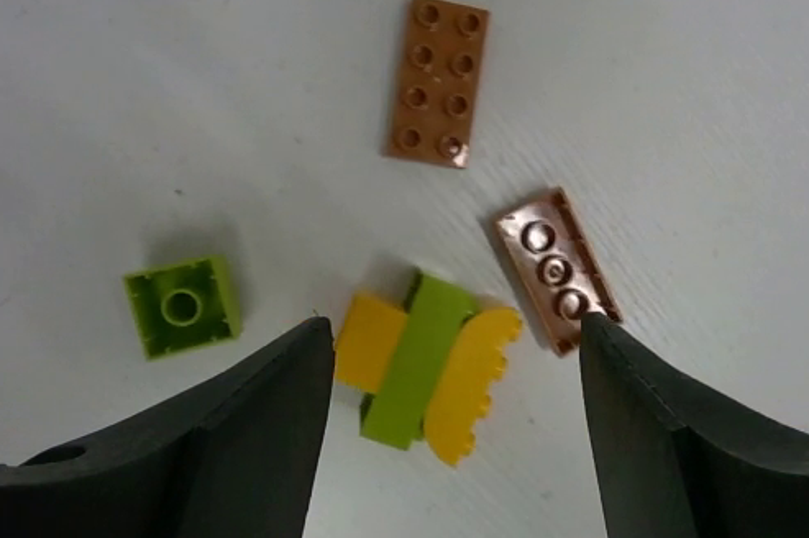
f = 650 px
Query: How much farther forward along the gripper's pointing direction is the brown lego located at (543,237) than the fingertips?
Result: In the gripper's forward direction, the gap from the tips to the brown lego located at (543,237) measures 9.2 centimetres.
Query: From the wrist camera, does the brown lego located at (543,237) show up left or right of the gripper?
Result: Measured against the claw, the brown lego located at (543,237) lies right.
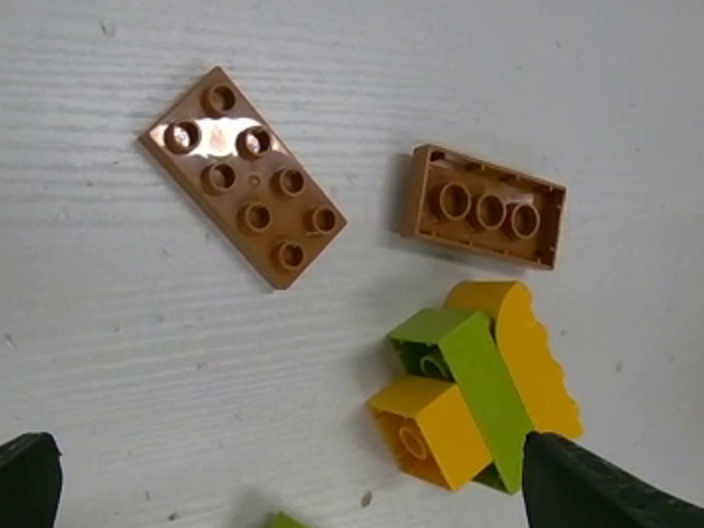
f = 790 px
Query: How much farther forward along the gripper's pointing direction is the yellow lego located at (423,419) than the fingertips?
Result: In the gripper's forward direction, the gap from the tips to the yellow lego located at (423,419) measures 6.2 centimetres.
Query: From the wrist camera, does the yellow lego located at (423,419) show up left or right of the gripper?
Result: Measured against the claw, the yellow lego located at (423,419) lies right.
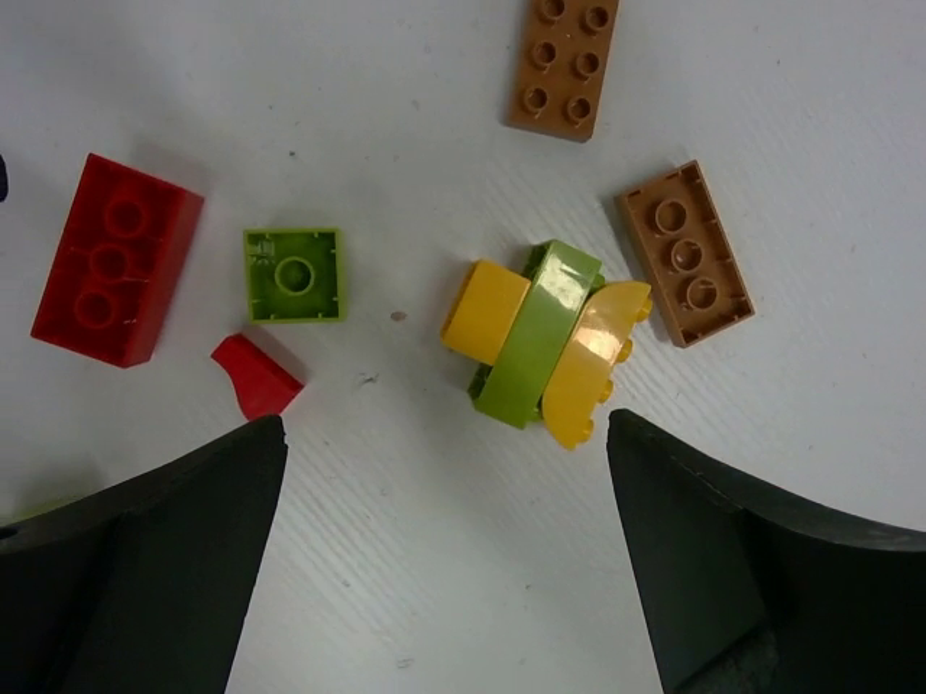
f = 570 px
Query: How much farther forward along the gripper's pointing direction is the green brick located at (291,263) than the fingertips?
Result: In the gripper's forward direction, the gap from the tips to the green brick located at (291,263) measures 6.6 centimetres.
Query: From the wrist camera, does the green brick located at (291,263) show up left or right of the gripper?
Result: Measured against the claw, the green brick located at (291,263) lies left.
